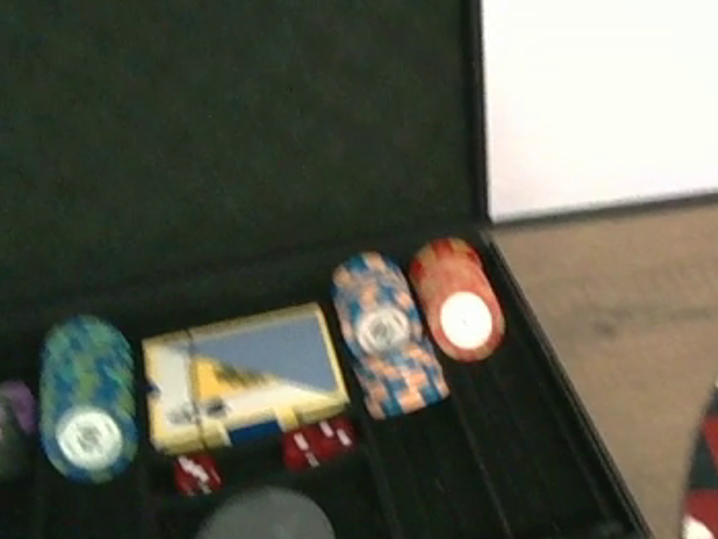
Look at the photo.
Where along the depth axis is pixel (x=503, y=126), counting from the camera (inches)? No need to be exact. Around 19 in.
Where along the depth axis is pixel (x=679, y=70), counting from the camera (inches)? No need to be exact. Around 19 in.
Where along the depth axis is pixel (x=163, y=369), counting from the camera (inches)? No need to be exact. Around 16 in.
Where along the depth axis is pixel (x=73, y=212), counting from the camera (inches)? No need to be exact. Around 16 in.
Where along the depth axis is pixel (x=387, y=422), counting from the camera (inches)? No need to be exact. Around 16 in.
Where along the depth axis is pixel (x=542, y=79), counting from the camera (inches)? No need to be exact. Around 18 in.
